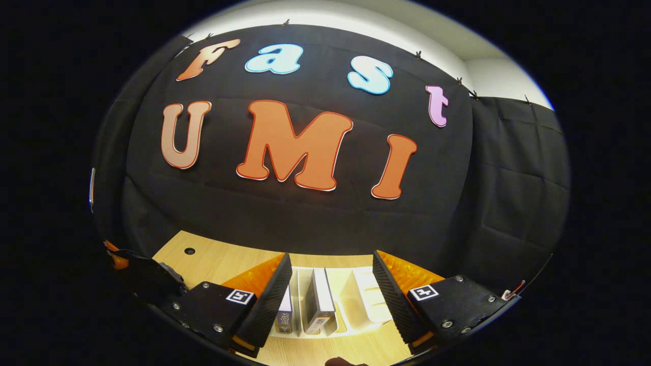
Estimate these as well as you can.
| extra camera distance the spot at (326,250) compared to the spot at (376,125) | 166 millimeters. |
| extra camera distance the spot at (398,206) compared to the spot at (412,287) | 651 millimeters. |
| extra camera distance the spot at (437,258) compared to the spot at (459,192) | 157 millimeters. |
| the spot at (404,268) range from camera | 102 millimeters. |
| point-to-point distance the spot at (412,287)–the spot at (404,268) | 29 millimeters. |
